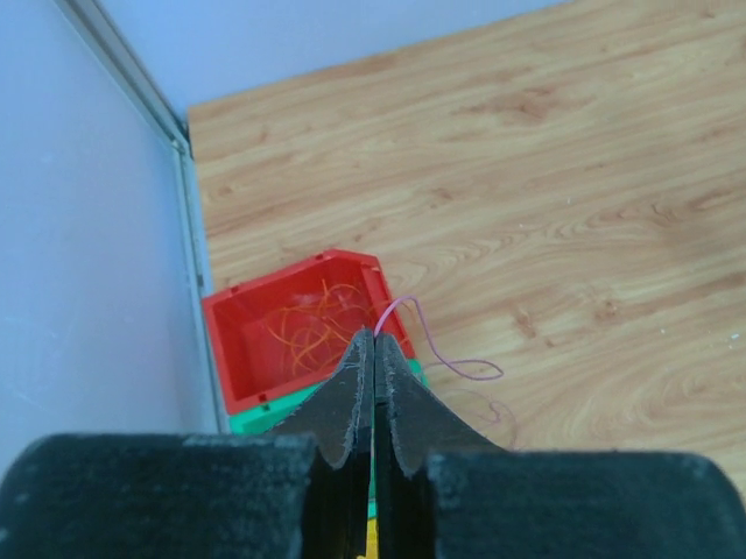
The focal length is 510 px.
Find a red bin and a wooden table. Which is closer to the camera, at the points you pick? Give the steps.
Red bin: pixel (231, 349), depth ≈ 49.4 cm
Wooden table: pixel (621, 210), depth ≈ 57.2 cm
Compare the depths: 49.4 < 57.2
Closer: red bin
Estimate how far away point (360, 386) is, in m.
0.101
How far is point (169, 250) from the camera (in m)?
0.607
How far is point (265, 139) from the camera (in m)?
0.657
